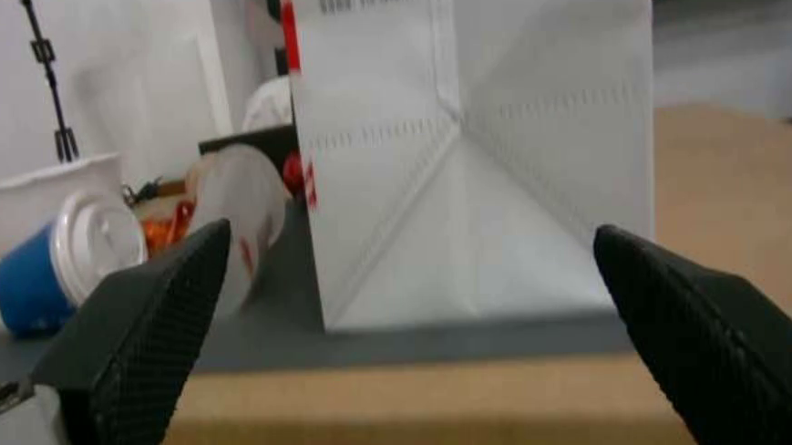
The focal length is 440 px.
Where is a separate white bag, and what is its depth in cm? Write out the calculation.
Pixel: (467, 25)
Edge pixels: (295, 108), (651, 100)
Apparent span = sqrt((651 - 295)^2 + (108 - 100)^2) = 356 px
Real span ≈ 18.9 cm
Distance = focal length * real span / apparent span = 440 * 18.9 / 356 = 23.4 cm
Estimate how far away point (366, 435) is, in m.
0.204
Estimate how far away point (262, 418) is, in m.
0.219
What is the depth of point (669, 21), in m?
2.511
